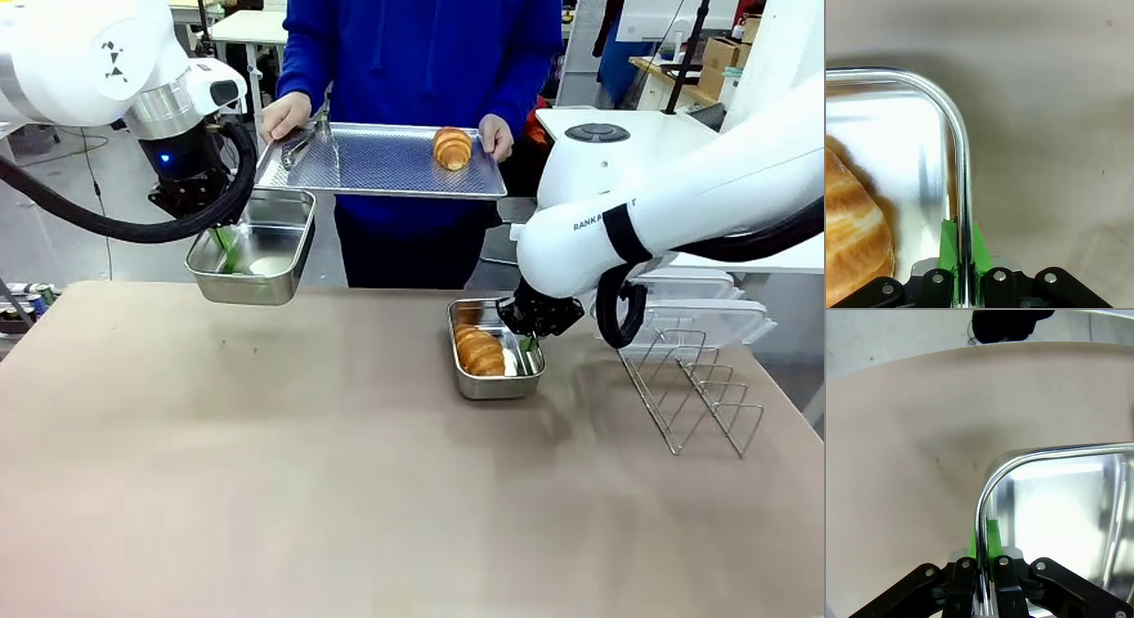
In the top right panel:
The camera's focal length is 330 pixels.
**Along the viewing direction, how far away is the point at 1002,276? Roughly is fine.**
around 10 centimeters

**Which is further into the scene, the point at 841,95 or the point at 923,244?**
the point at 923,244

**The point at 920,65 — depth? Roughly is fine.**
around 17 centimeters

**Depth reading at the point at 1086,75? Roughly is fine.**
around 17 centimeters

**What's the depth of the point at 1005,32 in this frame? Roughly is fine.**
around 16 centimeters

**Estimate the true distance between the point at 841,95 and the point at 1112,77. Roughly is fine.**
around 15 centimeters

